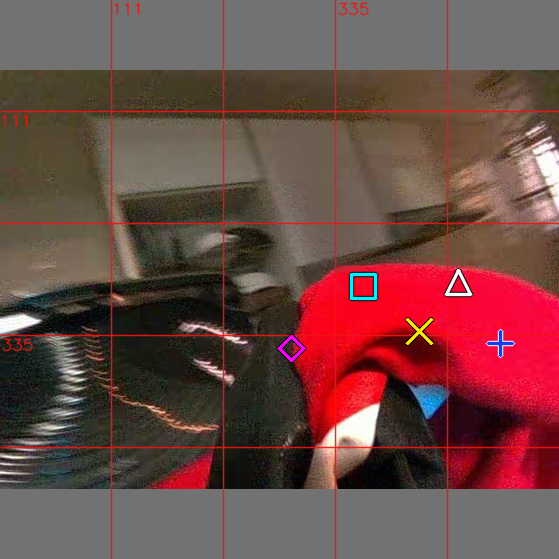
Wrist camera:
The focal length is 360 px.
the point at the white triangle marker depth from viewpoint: 6.6 cm
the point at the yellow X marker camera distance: 5.8 cm
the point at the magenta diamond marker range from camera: 6.5 cm
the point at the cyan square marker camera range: 6.7 cm
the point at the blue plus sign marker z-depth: 5.9 cm
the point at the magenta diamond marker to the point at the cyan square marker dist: 1.8 cm
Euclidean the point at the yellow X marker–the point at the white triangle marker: 1.5 cm
